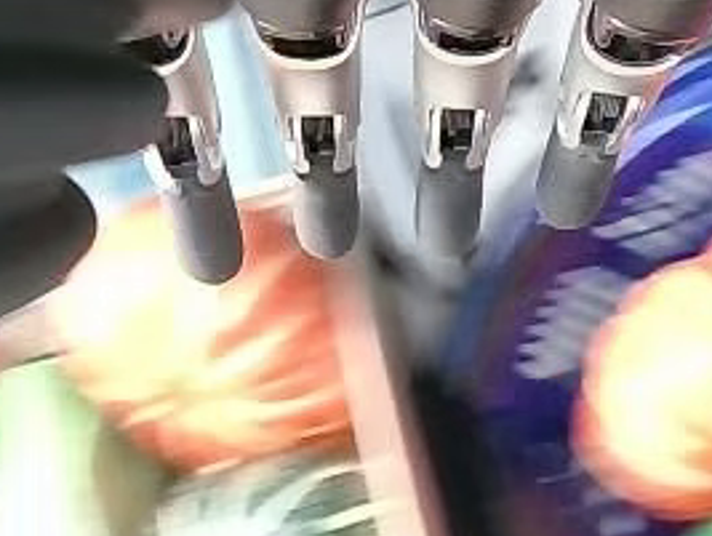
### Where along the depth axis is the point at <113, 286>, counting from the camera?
60.1 centimeters

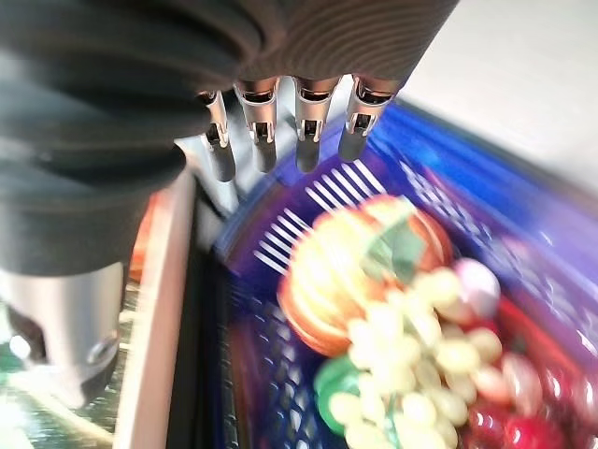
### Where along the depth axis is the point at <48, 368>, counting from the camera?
7.0 centimeters

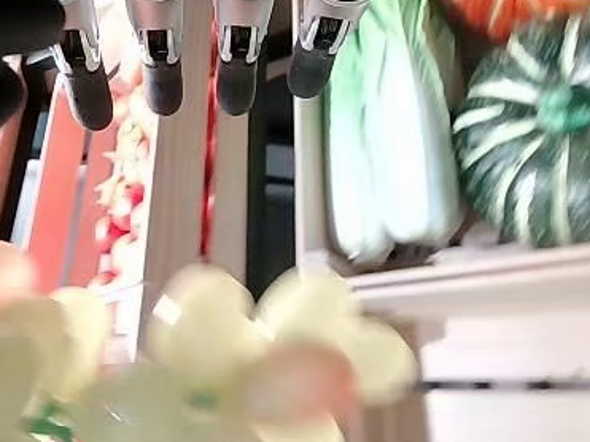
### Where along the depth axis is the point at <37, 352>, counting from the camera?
10.4 centimeters

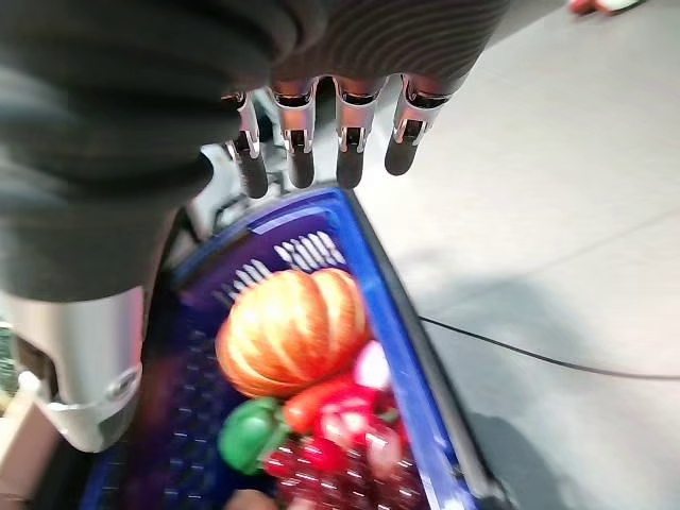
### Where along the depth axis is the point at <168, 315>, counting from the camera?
45.6 centimeters

